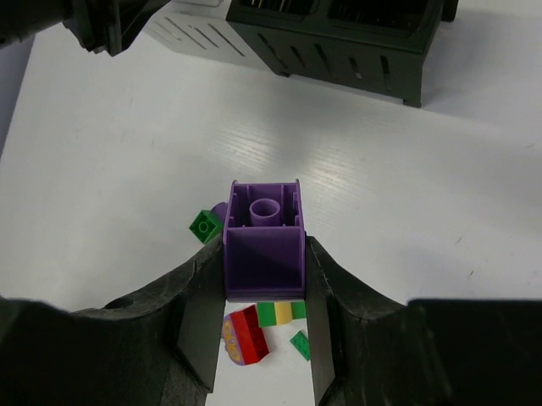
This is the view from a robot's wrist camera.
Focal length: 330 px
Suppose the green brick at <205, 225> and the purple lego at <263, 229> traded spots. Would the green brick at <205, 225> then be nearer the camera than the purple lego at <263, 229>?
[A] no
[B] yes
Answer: [B] yes
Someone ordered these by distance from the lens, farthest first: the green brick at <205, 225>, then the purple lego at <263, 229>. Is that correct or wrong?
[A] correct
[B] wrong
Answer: [A] correct
